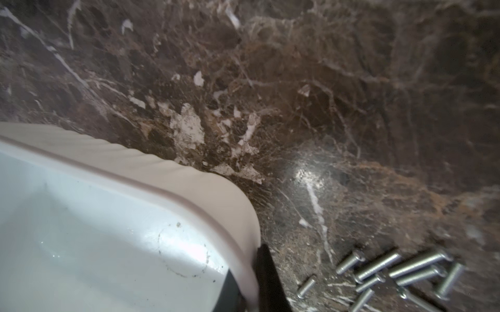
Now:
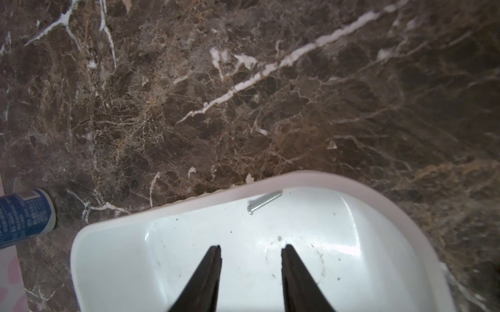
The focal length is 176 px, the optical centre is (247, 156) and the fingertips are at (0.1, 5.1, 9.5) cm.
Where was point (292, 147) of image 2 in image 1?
[261, 66]
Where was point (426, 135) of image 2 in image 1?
[398, 134]
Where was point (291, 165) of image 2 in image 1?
[250, 88]
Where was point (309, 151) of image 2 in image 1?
[277, 83]
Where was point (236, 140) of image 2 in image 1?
[196, 11]
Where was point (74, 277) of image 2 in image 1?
out of view
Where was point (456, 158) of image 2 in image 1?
[401, 168]
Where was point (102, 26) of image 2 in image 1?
out of view
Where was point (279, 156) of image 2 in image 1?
[241, 69]
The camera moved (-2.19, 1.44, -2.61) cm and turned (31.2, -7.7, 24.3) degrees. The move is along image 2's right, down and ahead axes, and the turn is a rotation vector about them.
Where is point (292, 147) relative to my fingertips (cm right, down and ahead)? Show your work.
Match in image 1: (261, 66)
Lens distortion: small
Without the rotation = (261, 66) rotated by (-31.2, 7.7, -24.3) degrees = (267, 163)
Shift in x = 267 - 292 = -25 px
Pixels from centre = 267 - 247 = 20 px
Depth = (focal length * move right - pixels from centre * move ahead) / shift = (176 * (-2.19) - 20 * (-2.61)) / (-25) = (-385.44 - (-52.2)) / (-25) = -333.24 / (-25) = 13.3 cm
Right of the camera = (x - centre x) * depth / focal length = (292 - 247) * 13.3 / 176 = 3.4 cm
Down from the camera = (y - centre y) * depth / focal length = (147 - 156) * 13.3 / 176 = -0.7 cm
From the fingertips = (right, down, depth) - fingertips = (3.4, -0.7, 13.3) - (0.1, 5.1, 9.5) = (3.3, -5.8, 3.8) cm
Between the fingers? no
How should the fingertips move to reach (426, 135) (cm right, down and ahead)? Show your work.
Match in image 1: (398, 134)
Lens distortion: small
Without the rotation = (398, 134) rotated by (-31.2, 7.7, -24.3) degrees = (435, 158)
Shift in y = 158 - 135 = 23 px
Pixels from centre = 158 - 156 = 2 px
Depth = (focal length * move down - pixels from centre * move ahead) / shift = (176 * 1.44 - 2 * (-2.61)) / 23 = (253.44 - (-5.22)) / 23 = 258.66 / 23 = 11.2 cm
Right of the camera = (x - centre x) * depth / focal length = (426 - 247) * 11.2 / 176 = 11.4 cm
Down from the camera = (y - centre y) * depth / focal length = (135 - 156) * 11.2 / 176 = -1.3 cm
From the fingertips = (right, down, depth) - fingertips = (11.4, -1.3, 11.2) - (0.1, 5.1, 9.5) = (11.3, -6.4, 1.7) cm
Between the fingers? no
